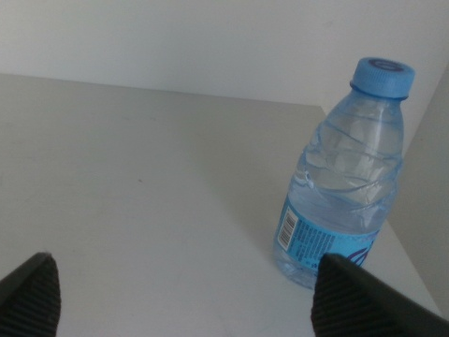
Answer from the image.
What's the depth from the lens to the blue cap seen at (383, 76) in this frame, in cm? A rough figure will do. 23 cm
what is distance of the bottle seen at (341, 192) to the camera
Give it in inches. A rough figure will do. 10 in
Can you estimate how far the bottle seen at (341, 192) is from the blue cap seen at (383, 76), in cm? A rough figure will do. 7 cm
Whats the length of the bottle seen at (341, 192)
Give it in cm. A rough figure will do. 17 cm
